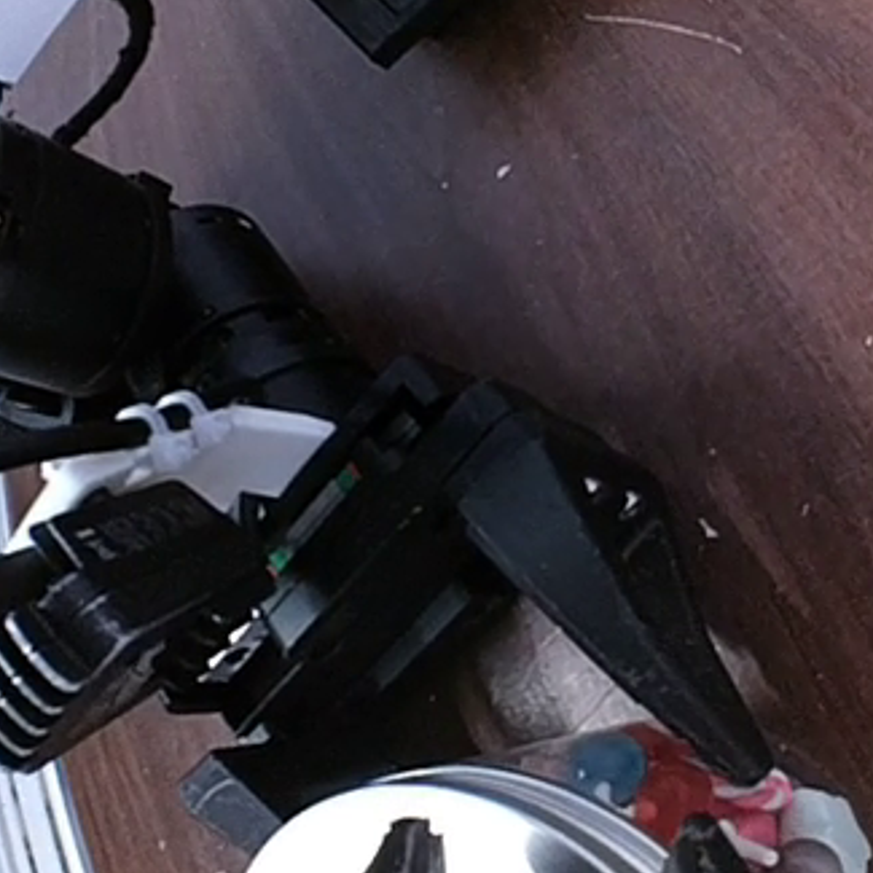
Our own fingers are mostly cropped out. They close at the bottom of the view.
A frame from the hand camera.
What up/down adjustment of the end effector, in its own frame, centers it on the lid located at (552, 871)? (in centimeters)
down by 1.1 cm
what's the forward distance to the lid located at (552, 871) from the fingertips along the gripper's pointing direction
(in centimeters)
0.5 cm
